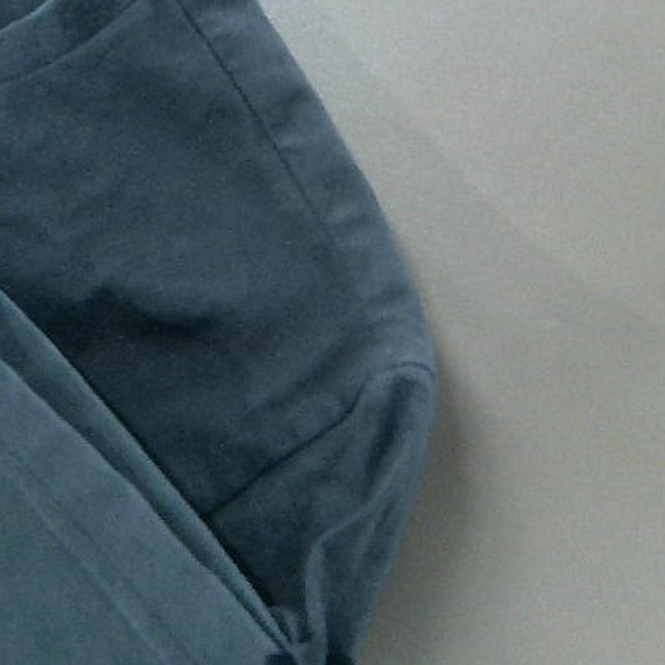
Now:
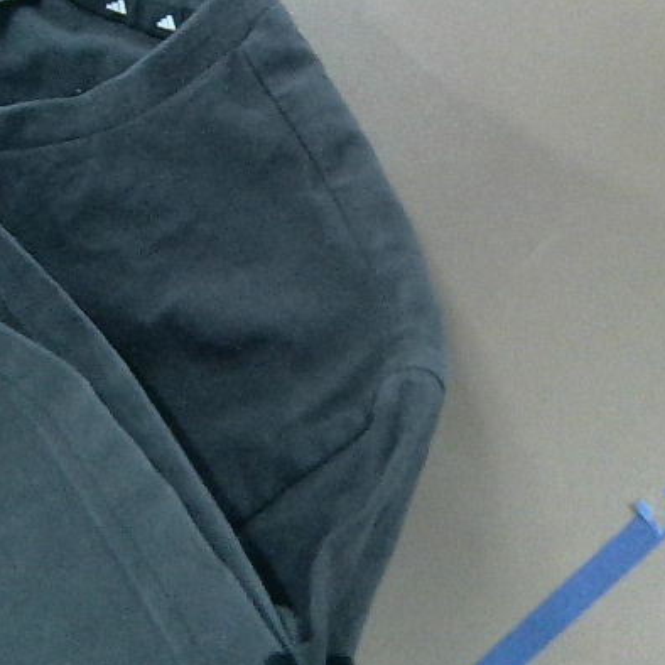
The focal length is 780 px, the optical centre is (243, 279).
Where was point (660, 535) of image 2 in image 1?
out of view
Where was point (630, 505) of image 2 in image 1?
out of view
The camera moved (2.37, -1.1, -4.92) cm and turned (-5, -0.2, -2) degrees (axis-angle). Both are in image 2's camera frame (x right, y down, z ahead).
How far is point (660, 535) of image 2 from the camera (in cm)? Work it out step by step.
In image 1: out of view, so can't triangulate
Depth by eye ≈ 23.1 cm
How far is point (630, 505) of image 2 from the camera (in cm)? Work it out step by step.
In image 1: out of view, so can't triangulate
Depth by eye ≈ 23.3 cm
